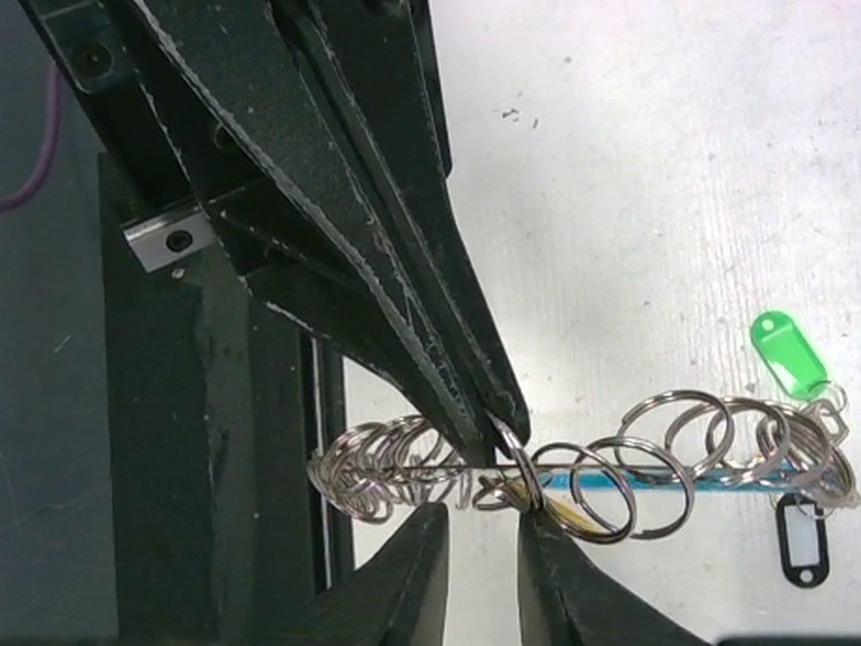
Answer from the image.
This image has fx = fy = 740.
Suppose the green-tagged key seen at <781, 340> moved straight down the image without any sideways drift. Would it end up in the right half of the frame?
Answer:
yes
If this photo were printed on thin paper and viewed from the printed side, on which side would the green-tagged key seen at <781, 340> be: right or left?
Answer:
right
